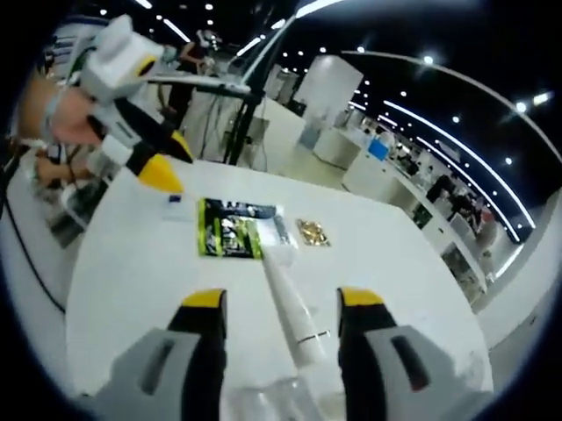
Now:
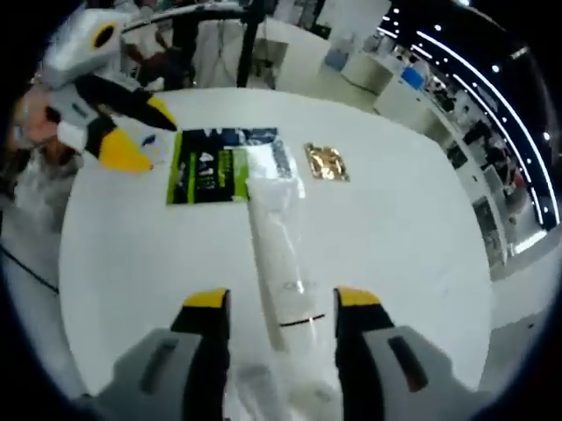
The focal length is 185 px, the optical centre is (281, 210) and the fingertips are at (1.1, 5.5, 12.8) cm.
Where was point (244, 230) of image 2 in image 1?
[261, 280]
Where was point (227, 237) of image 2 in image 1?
[251, 283]
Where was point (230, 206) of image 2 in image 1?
[250, 261]
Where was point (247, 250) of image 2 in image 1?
[265, 295]
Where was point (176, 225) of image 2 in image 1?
[207, 272]
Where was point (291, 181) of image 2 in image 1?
[290, 246]
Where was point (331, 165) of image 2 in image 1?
[316, 235]
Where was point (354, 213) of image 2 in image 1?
[337, 269]
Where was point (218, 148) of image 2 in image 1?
[235, 218]
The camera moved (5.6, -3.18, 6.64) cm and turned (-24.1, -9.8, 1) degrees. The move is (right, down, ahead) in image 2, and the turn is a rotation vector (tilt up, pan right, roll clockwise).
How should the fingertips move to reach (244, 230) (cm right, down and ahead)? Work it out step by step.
Match in image 1: (261, 280)
Lens distortion: small
Without the rotation = (261, 280) rotated by (24.1, 9.8, -1) degrees = (294, 199)
Shift in x = 294 − 244 = 50 px
Pixels from centre = 294 − 281 = 13 px
Depth = (focal length × move right − pixels from centre × move ahead) / shift = (185 × 5.6 − 13 × 6.64) / 50 = (1036 − 86.32) / 50 = 949.68 / 50 = 19.0 cm
Right of the camera = (x − centre x) × depth / focal length = (244 − 281) × 19.0 / 185 = -3.8 cm
Down from the camera = (y − centre y) × depth / focal length = (230 − 210) × 19.0 / 185 = 2.1 cm
Offset = (right, down, depth) − fingertips = (-3.8, 2.1, 19.0) − (1.1, 5.5, 12.8) = (-4.9, -3.4, 6.2) cm
Between the fingers? no
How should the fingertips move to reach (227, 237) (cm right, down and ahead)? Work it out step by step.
Match in image 1: (251, 283)
Lens distortion: small
Without the rotation = (251, 283) rotated by (24.1, 9.8, -1) degrees = (285, 201)
Shift in x = 285 − 227 = 58 px
Pixels from centre = 285 − 281 = 4 px
Depth = (focal length × move right − pixels from centre × move ahead) / shift = (185 × 5.6 − 4 × 6.64) / 58 = (1036 − 26.56) / 58 = 1009.44 / 58 = 17.4 cm
Right of the camera ≈ -5.3 cm
Down from the camera ≈ 2.6 cm
Offset = (right, down, depth) − fingertips = (-5.3, 2.6, 17.4) − (1.1, 5.5, 12.8) = (-6.4, -2.9, 4.6) cm
Between the fingers? no
